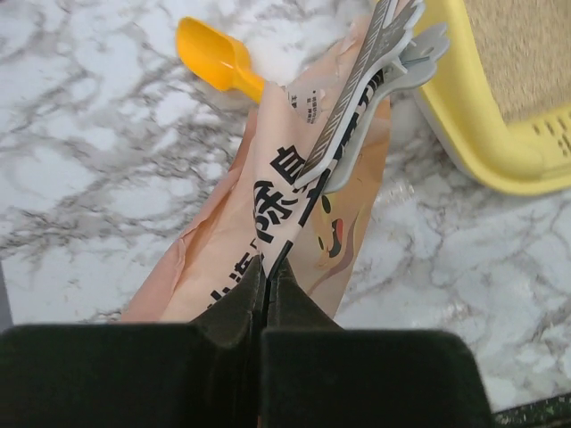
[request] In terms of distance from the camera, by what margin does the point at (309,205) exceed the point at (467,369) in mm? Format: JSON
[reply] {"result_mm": 87}
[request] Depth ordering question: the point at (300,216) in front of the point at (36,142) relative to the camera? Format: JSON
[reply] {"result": true}
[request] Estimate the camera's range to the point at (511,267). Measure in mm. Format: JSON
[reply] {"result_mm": 399}
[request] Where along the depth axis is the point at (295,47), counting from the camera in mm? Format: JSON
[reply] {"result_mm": 441}
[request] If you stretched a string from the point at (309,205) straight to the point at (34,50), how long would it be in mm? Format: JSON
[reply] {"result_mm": 538}
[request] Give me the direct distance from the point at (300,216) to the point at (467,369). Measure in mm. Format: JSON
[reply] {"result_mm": 89}
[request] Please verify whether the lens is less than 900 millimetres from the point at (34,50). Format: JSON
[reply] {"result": true}
